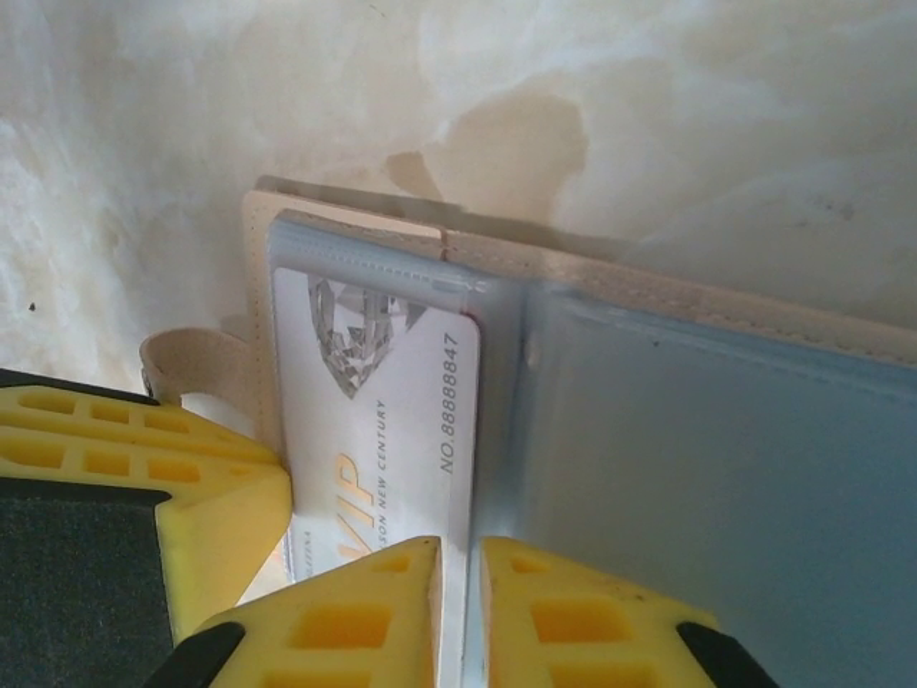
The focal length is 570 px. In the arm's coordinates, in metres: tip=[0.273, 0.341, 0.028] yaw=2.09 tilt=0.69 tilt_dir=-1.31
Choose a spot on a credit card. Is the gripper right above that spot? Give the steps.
Credit card: pixel (377, 369)
Going straight down, the gripper lands at: (495, 536)
Gap right in the image ≈ -0.024 m
Gap up in the image ≈ 0.027 m
Image right, in the arm's axes = (cos(yaw), sin(yaw)) = (cos(2.09), sin(2.09)) = (-0.496, 0.868)
Image up, in the arm's axes = (-sin(yaw), cos(yaw)) = (-0.868, -0.496)
Move = gap right × image right + gap up × image up = -0.024 × (-0.496, 0.868) + 0.027 × (-0.868, -0.496) = (-0.012, -0.034) m
Target = tip + move = (0.273, 0.341) + (-0.012, -0.034) = (0.261, 0.307) m
Distance to move = √((-0.012)² + (-0.034)²) = 0.036 m
Lined up (within 0.02 m)? 0.036 ≥ 0.02, so no
